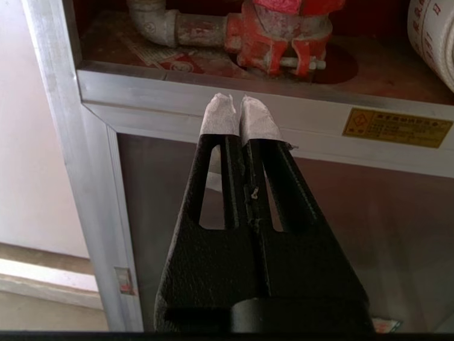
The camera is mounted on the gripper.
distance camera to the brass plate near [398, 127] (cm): 37.1
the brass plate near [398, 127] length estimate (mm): 94
